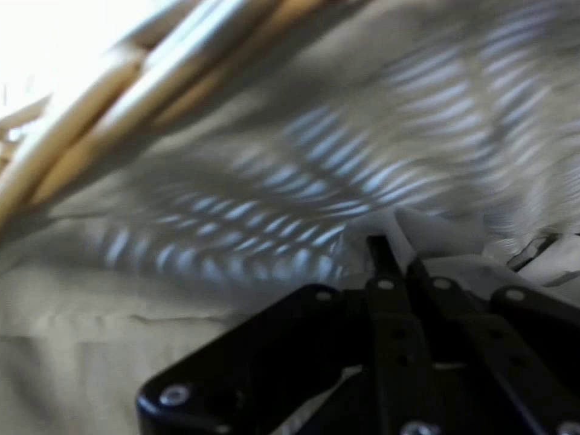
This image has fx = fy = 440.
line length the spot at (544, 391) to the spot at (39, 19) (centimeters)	86.1
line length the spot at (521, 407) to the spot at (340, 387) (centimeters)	3.4
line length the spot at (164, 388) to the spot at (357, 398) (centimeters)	3.8
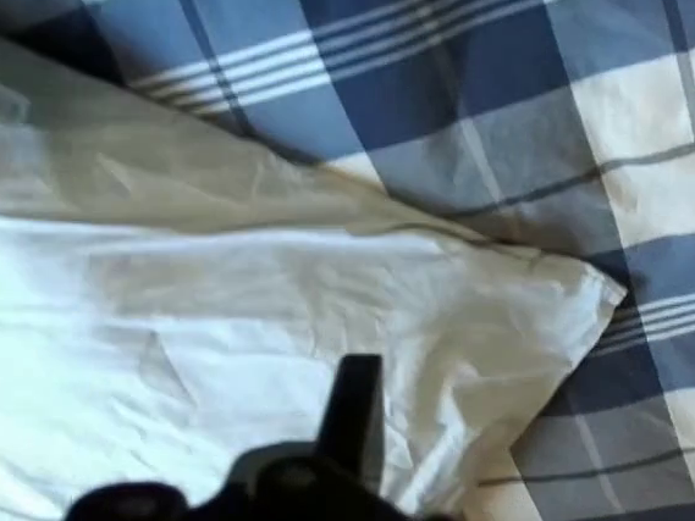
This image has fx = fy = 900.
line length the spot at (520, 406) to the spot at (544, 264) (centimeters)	13.4
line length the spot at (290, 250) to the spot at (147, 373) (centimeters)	14.8
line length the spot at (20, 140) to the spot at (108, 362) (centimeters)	17.3
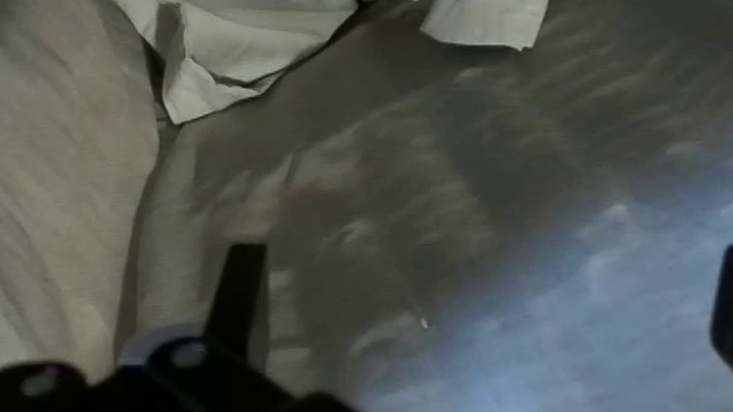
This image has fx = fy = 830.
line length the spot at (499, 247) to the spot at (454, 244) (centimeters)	2.0
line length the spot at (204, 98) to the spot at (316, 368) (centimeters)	22.3
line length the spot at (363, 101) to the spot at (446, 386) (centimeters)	18.3
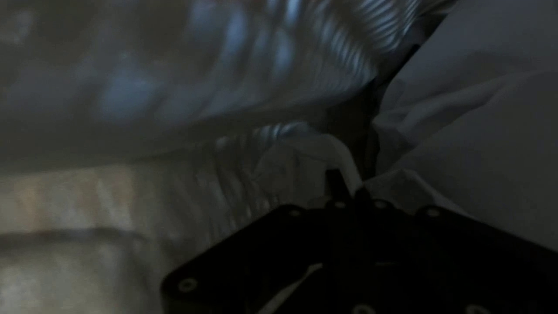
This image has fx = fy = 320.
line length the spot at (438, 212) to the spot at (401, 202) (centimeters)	5.9
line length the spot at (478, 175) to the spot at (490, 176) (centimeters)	0.5
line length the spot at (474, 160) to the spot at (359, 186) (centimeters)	7.8
